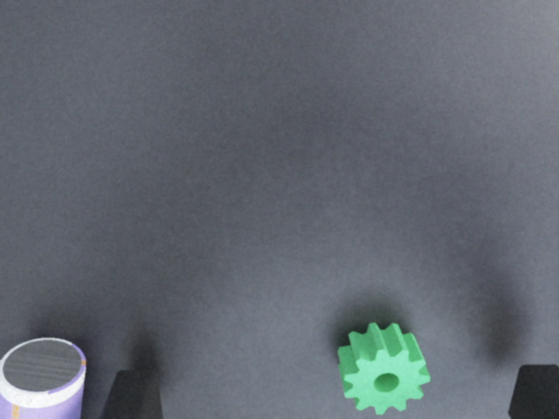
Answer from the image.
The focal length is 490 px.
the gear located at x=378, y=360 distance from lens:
13.5 cm.
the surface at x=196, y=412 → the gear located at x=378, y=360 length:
6.2 cm.
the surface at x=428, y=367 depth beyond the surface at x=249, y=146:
3.3 cm.
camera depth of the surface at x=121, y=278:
13.3 cm.
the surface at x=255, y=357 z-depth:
14.7 cm.
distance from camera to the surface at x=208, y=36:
10.7 cm.
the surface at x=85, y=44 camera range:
10.7 cm.
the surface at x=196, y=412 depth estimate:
15.5 cm.
